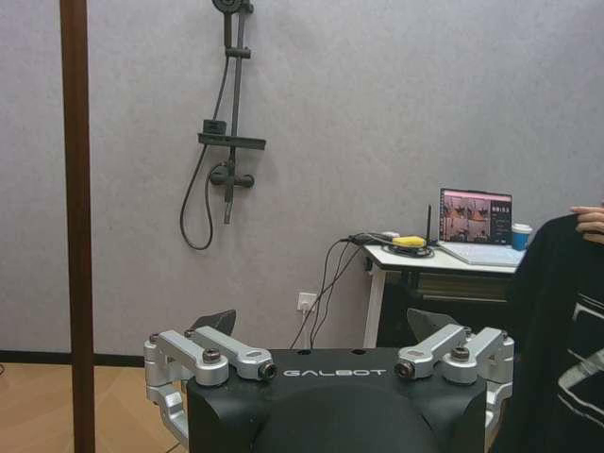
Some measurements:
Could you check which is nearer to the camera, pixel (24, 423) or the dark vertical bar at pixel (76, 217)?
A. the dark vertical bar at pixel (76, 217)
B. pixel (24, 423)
A

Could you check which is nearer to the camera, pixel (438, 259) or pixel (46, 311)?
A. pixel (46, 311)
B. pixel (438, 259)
B

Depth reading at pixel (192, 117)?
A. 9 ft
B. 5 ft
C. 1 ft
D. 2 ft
B

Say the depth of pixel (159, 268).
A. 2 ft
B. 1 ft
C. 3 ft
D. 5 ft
D

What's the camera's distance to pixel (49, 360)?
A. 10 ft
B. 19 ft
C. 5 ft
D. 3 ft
C

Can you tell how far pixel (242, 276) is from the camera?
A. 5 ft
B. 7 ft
A

